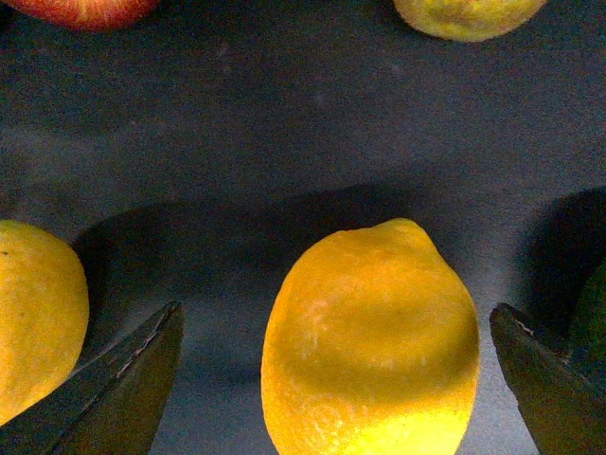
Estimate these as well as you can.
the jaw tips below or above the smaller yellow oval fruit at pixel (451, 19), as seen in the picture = below
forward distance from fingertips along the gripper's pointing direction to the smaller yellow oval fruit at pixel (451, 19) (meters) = 0.070
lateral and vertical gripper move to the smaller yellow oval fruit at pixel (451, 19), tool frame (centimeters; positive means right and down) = [+4.2, -6.9]
